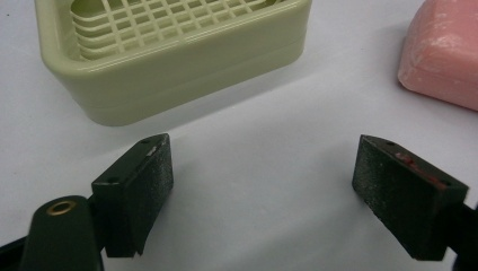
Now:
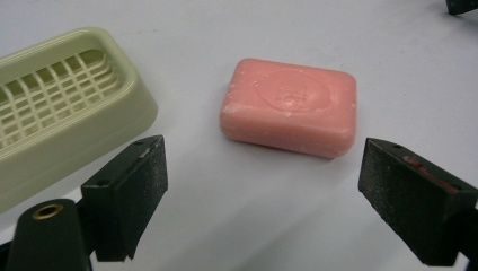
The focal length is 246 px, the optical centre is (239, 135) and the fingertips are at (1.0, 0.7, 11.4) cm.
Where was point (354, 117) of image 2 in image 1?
out of view
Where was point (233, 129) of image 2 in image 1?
[436, 71]
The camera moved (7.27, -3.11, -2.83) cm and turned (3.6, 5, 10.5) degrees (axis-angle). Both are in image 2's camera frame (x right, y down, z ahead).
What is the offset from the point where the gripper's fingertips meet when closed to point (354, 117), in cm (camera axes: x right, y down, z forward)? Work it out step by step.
Match in image 1: out of view, so can't triangulate
Estimated depth ≈ 13.5 cm
Right of the camera = (x - centre x) × depth / focal length = (354 - 239) × 13.5 / 246 = 6.3 cm
Down from the camera = (y - centre y) × depth / focal length = (117 - 135) × 13.5 / 246 = -1.0 cm
From the fingertips = (right, down, depth) - fingertips = (6.3, -1.0, 13.5) - (1.0, 0.7, 11.4) = (5.3, -1.7, 2.1) cm
Between the fingers? no
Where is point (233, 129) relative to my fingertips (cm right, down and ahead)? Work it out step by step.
Match in image 1: (436, 71)
Lens distortion: small
Corrected for the turn = (436, 71) rotated by (-3.6, -5, -10.5) degrees = (388, 60)
Disparity in x = 388 - 233 = 155 px
Pixels from centre = 388 - 239 = 149 px
Depth = (focal length × move right - pixels from centre × move ahead) / disparity = (246 × 7.27 - 149 × (-2.83)) / 155 = (1788.42 - (-421.67)) / 155 = 2210.09 / 155 = 14.3 cm
Right of the camera = (x - centre x) × depth / focal length = (233 - 239) × 14.3 / 246 = -0.3 cm
Down from the camera = (y - centre y) × depth / focal length = (129 - 135) × 14.3 / 246 = -0.3 cm
From the fingertips = (right, down, depth) - fingertips = (-0.3, -0.3, 14.3) - (1.0, 0.7, 11.4) = (-1.3, -1.0, 2.9) cm
Between the fingers? no
